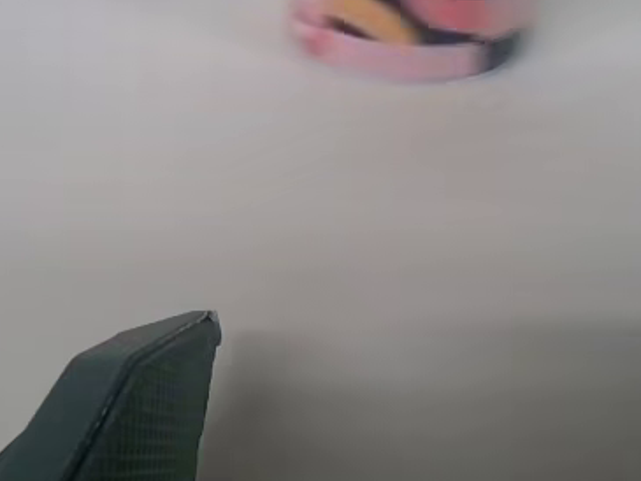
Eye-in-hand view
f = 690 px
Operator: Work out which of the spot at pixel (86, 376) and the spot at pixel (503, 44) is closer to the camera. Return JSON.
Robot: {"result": "spot at pixel (86, 376)"}
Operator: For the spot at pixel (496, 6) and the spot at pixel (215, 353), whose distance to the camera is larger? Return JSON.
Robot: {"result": "spot at pixel (496, 6)"}
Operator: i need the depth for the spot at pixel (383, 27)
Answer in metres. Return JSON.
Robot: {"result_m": 0.150}
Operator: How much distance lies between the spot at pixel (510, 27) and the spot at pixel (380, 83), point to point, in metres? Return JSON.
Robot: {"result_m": 0.032}
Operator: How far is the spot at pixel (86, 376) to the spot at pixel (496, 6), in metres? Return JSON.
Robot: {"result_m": 0.118}
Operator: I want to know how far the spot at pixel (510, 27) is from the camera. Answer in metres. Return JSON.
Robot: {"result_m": 0.158}
